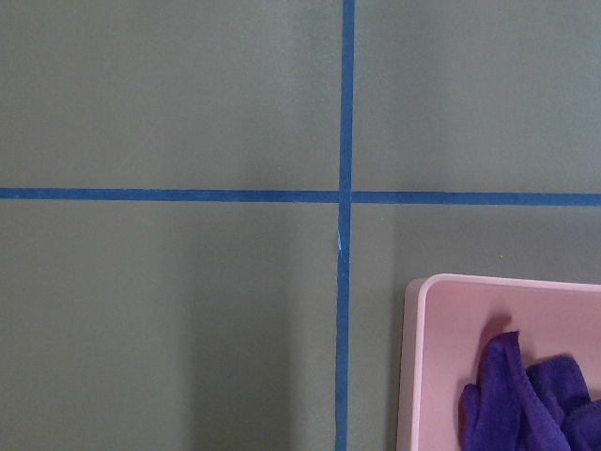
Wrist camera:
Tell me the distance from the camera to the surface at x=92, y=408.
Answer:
37.0 cm
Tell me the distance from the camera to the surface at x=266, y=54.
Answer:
37.6 cm
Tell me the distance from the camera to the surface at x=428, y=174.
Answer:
36.1 cm
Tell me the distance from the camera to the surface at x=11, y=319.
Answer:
38.0 cm
